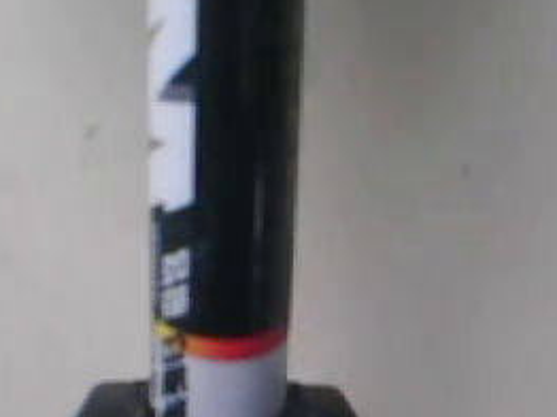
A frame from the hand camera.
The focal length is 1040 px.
Question: What's the distance to pixel (x=528, y=186) from the camera position?
Answer: roughly 13.3 cm

Question: Where along the depth axis is pixel (x=411, y=173), counting from the camera?
Answer: roughly 13.9 cm

Question: How far off is pixel (x=411, y=173) from pixel (x=424, y=339)?
Answer: roughly 2.5 cm

